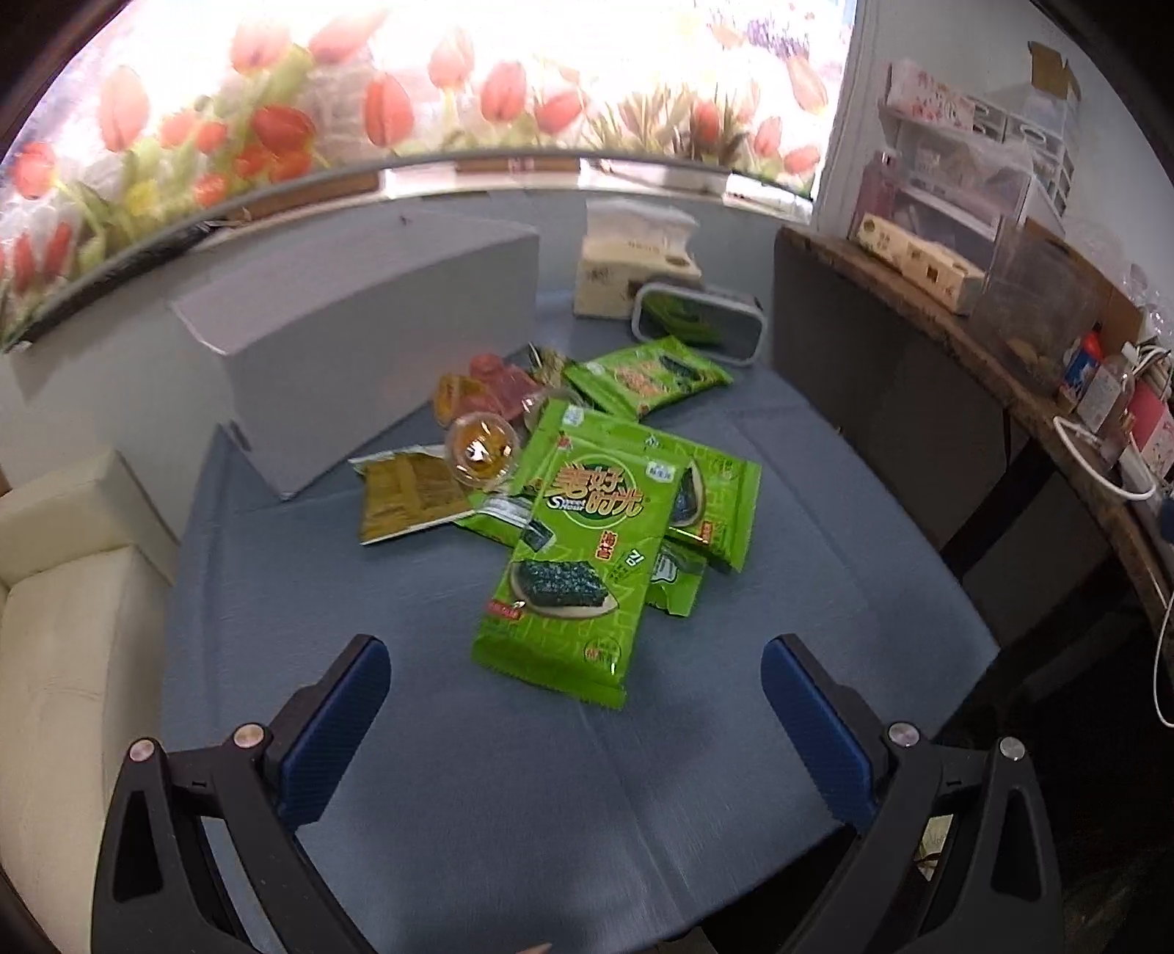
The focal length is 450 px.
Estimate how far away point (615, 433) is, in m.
0.29
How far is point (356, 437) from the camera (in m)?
0.30
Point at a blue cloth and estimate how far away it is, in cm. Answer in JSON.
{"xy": [499, 816], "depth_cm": 16.7}
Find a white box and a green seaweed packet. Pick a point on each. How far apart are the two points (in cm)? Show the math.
White box: pixel (332, 336), depth ≈ 23.8 cm
Green seaweed packet: pixel (560, 621), depth ≈ 21.2 cm
Offset across the image ≈ 21.7 cm
Depth offset = 23.8 - 21.2 = 2.6 cm
Total distance = √(offset across the image² + depth offset²) = √(21.7² + 2.6²) = 21.9 cm
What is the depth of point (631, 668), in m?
0.22
